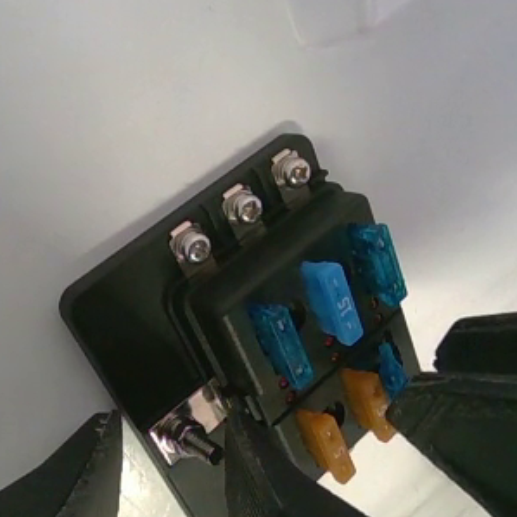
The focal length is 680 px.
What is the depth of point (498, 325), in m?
0.149
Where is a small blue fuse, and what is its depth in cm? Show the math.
Location: (372, 248)
Endpoints: (366, 224), (390, 304)
Size in the image = √((390 - 366)² + (304 - 224)²) = 84 px
Physical size ≈ 1.9 cm
Distance from the camera = focal length · physical size / size in the image = 680 · 1.9 / 84 = 15.4 cm
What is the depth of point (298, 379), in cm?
14.2
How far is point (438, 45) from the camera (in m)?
0.177
